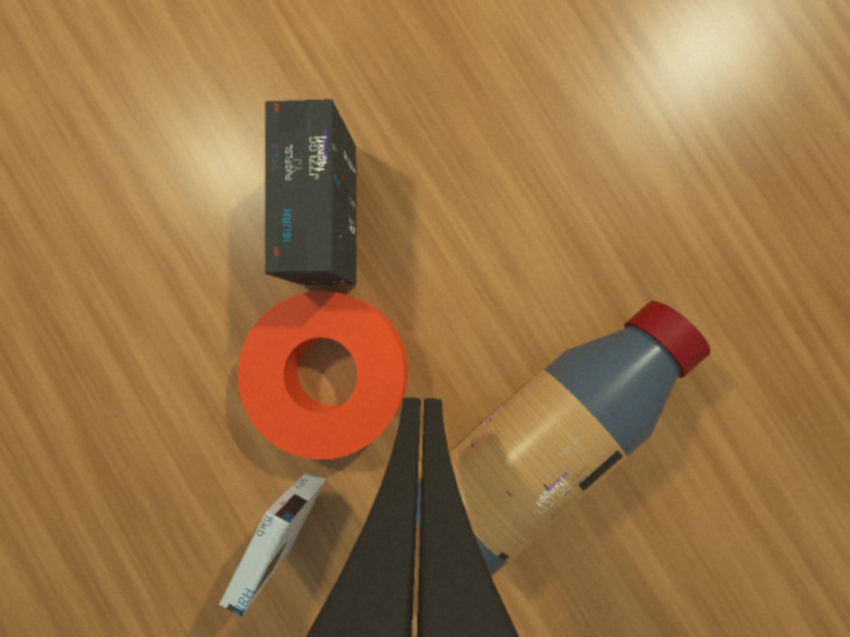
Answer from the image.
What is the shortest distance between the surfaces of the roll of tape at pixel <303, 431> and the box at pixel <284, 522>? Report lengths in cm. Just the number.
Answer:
1
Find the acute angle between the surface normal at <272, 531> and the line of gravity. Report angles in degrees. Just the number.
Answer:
1
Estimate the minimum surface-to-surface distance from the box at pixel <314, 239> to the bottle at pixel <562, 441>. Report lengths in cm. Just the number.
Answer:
8
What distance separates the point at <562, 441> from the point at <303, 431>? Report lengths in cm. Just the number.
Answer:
11
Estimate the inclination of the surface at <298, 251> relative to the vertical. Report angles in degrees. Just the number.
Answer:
90
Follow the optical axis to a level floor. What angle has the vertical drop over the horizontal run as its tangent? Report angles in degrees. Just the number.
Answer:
87
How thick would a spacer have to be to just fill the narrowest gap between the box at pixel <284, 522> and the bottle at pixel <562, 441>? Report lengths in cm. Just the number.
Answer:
4
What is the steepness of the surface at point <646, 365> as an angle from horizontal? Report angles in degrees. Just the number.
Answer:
23
